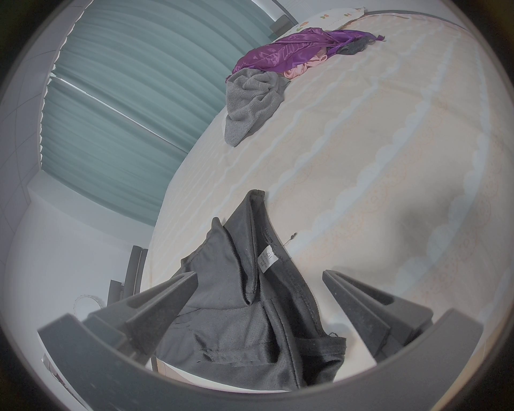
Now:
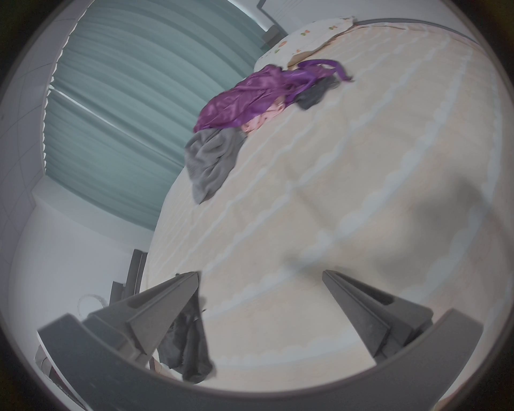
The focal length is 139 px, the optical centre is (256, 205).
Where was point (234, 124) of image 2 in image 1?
[277, 70]
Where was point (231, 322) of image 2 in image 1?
[377, 207]
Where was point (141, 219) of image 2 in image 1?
[141, 214]
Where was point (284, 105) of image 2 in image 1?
[327, 56]
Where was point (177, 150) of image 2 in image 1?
[182, 137]
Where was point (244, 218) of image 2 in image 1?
[332, 110]
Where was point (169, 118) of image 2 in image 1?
[175, 102]
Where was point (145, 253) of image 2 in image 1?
[146, 248]
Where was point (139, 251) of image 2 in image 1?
[138, 247]
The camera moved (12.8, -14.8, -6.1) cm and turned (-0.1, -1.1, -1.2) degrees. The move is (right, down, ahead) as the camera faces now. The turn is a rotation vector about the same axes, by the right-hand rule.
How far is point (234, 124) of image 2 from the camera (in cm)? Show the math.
In image 1: (277, 70)
Lens distortion: too large to triangulate
Depth ~ 34.0 cm
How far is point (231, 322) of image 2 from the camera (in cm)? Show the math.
In image 1: (377, 207)
Lens distortion: too large to triangulate
Depth ~ 14.6 cm
